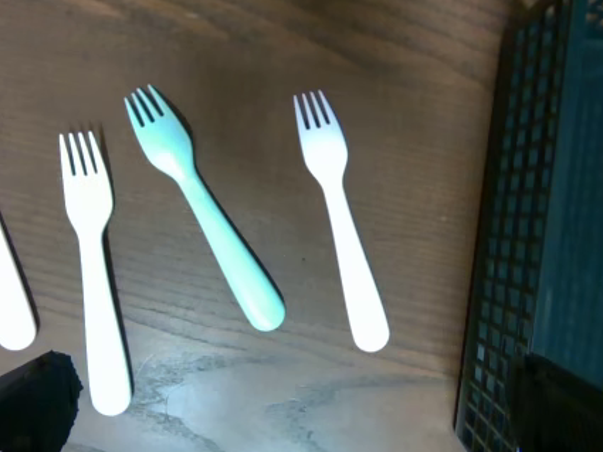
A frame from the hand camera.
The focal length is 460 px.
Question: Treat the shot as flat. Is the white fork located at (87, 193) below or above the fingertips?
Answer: above

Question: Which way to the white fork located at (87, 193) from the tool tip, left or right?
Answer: left

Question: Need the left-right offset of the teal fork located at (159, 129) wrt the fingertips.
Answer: left 7 centimeters

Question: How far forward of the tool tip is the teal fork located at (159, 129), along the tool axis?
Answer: 18 centimeters

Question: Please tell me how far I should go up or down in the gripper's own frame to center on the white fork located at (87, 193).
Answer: down 3 centimeters

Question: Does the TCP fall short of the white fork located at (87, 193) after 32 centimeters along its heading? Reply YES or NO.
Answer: NO

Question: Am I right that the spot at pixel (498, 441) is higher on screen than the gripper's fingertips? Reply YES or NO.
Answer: NO

